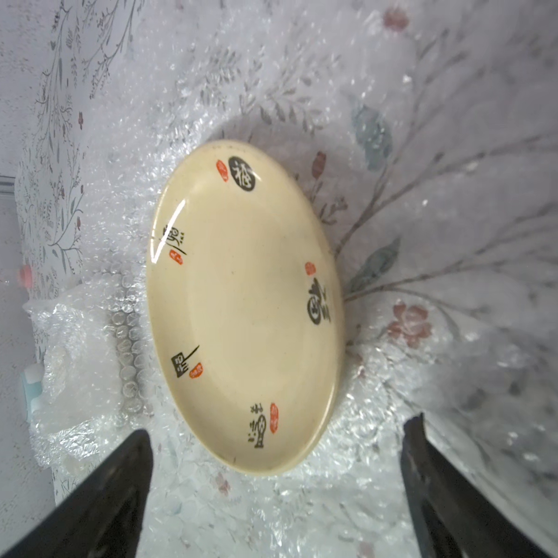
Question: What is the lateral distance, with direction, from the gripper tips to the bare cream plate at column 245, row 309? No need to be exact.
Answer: 19 mm to the left

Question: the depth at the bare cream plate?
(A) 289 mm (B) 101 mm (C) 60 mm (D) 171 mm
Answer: (D)

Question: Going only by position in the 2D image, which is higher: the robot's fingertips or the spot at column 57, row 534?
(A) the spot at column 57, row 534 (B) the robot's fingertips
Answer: (B)

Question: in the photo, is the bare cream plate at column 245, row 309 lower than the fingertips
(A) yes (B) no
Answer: (B)

